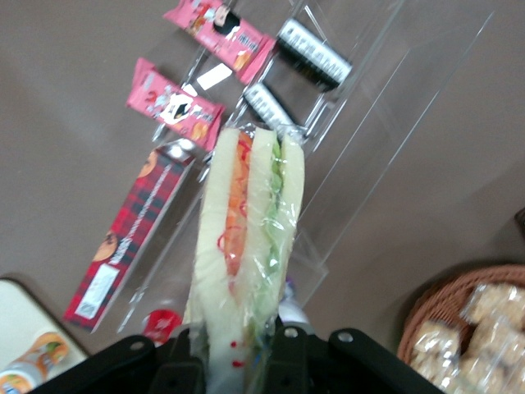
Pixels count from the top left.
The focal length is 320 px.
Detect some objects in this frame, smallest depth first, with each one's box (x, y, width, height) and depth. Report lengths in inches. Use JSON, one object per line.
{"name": "red plaid box", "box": [64, 149, 129, 182], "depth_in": 13.5}
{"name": "pink snack packet", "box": [164, 0, 112, 85], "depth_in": 14.1}
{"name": "pink snack packet", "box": [126, 58, 99, 94], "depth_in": 14.7}
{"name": "orange white bottle", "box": [0, 332, 69, 62], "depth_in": 16.8}
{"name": "clear plastic tray", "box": [101, 0, 390, 335], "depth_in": 17.0}
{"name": "brown wicker basket", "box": [397, 264, 128, 100], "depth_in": 17.7}
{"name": "wrapped beige snack", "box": [467, 315, 58, 51], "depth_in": 17.7}
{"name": "wrapped beige snack", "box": [459, 356, 46, 38], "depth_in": 17.8}
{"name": "wrapped beige snack", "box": [410, 352, 48, 38], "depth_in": 18.1}
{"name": "wrapped beige snack", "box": [413, 321, 47, 37], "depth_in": 18.5}
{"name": "wrapped beige snack", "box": [463, 283, 62, 47], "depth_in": 18.5}
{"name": "white tray", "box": [0, 278, 87, 100], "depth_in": 19.3}

